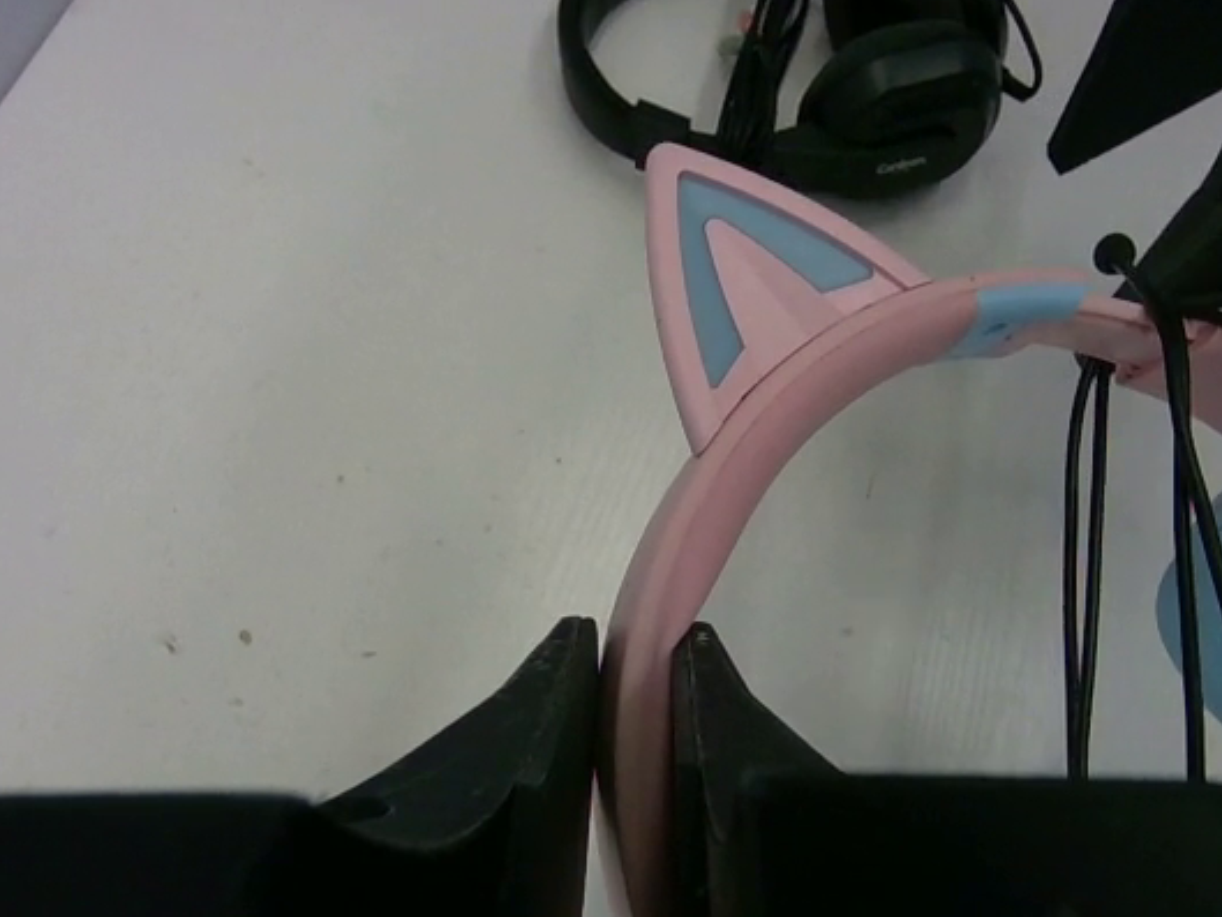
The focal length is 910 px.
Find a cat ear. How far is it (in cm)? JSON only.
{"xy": [758, 266], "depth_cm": 13.8}
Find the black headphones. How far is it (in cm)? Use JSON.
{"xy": [902, 105], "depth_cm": 36.4}
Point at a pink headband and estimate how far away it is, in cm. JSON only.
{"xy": [784, 306], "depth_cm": 13.7}
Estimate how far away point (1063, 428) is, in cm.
39.3
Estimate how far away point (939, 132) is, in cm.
37.4
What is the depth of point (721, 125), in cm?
37.8
